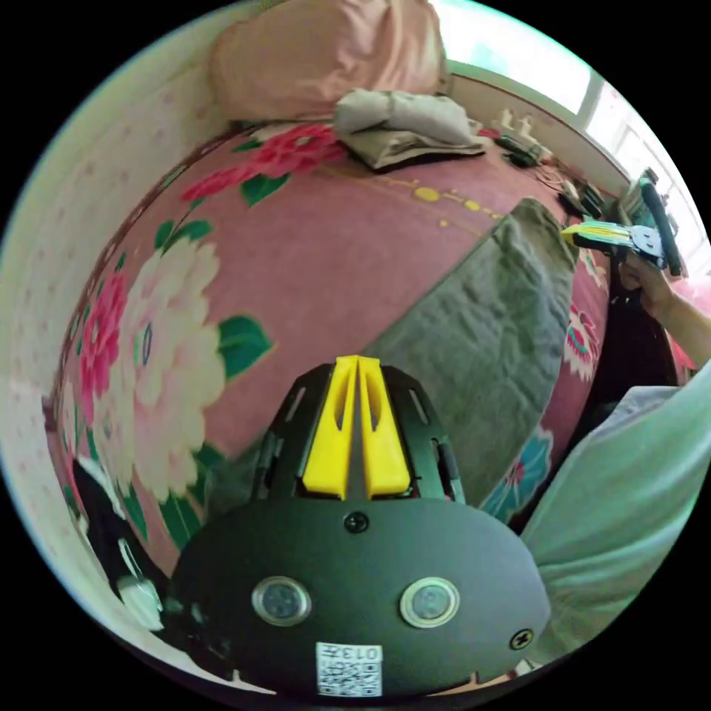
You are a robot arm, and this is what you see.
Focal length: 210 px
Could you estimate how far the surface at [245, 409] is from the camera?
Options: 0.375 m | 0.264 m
0.375 m
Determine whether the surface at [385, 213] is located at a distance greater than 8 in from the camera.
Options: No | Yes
Yes
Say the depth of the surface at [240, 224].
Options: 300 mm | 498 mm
498 mm
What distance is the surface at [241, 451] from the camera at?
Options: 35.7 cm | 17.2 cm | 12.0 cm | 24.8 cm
35.7 cm
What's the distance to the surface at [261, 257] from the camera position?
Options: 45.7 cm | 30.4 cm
45.7 cm
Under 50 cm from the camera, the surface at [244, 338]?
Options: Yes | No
Yes
